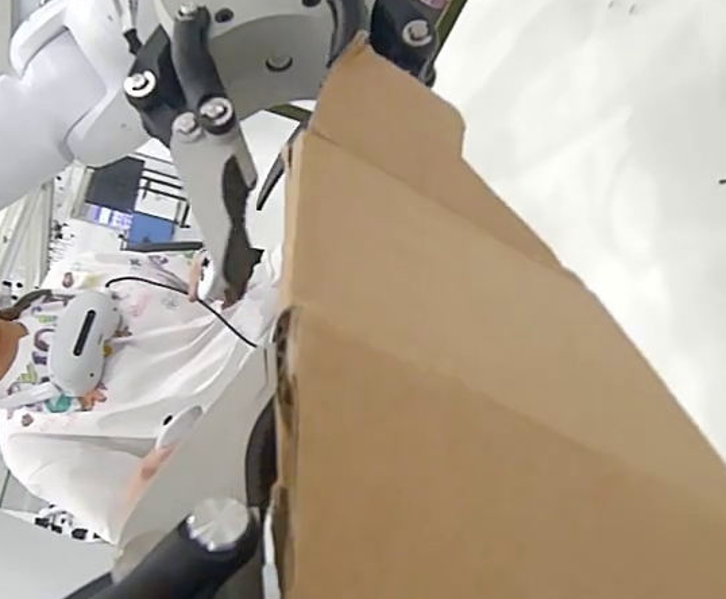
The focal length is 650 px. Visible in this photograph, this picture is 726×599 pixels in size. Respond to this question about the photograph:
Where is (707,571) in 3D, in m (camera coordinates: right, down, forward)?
(0.043, 0.034, 0.078)

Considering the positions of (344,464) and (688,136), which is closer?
(344,464)

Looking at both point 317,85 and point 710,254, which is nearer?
point 317,85

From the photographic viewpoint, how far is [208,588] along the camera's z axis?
74 millimetres

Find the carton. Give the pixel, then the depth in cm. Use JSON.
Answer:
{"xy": [504, 521], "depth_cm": 6.9}

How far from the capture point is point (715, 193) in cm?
28.1

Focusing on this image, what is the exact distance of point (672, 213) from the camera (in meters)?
0.302

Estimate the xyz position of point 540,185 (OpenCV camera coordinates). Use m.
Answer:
(0.109, -0.072, 0.409)

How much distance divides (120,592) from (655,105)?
1.104 ft

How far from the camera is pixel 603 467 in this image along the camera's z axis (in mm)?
83

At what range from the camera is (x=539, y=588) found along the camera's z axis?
0.066 metres

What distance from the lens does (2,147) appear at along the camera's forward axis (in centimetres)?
46.2

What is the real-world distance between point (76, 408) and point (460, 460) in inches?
37.08

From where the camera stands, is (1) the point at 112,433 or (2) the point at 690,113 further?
(1) the point at 112,433

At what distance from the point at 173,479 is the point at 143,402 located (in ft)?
2.869

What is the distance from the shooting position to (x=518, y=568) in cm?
6.6

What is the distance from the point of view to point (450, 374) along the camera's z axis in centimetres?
8.6

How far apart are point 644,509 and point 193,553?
0.057 metres
